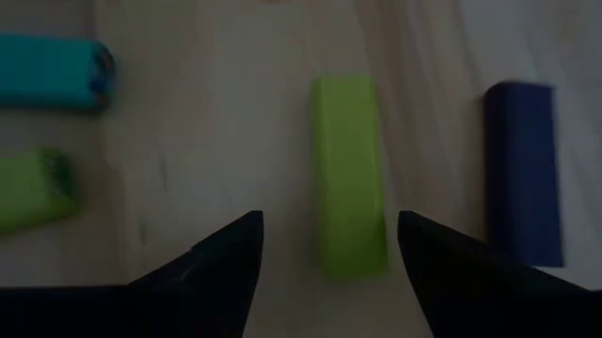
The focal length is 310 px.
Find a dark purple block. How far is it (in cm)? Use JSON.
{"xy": [522, 169], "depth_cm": 12.1}
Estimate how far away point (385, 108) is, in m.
0.13
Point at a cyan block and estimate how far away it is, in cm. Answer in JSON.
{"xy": [52, 70], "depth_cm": 11.0}
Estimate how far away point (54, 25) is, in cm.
12.5
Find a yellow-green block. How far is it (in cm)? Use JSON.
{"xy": [350, 175], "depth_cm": 11.0}
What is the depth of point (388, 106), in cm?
13.4
